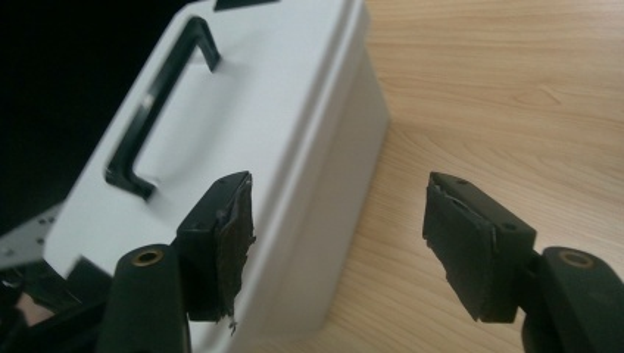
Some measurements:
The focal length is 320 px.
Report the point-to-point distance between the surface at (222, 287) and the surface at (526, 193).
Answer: 24.0 cm
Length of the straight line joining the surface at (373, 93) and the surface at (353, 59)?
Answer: 6.7 cm
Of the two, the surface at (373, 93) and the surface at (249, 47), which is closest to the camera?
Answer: the surface at (249, 47)
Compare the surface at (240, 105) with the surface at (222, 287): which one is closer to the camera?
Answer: the surface at (222, 287)
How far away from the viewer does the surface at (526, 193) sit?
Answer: 23.3 cm
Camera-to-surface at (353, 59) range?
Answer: 19.6 cm
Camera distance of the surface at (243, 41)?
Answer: 21.4 cm
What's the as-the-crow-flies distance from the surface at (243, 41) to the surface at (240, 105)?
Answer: 5.2 cm
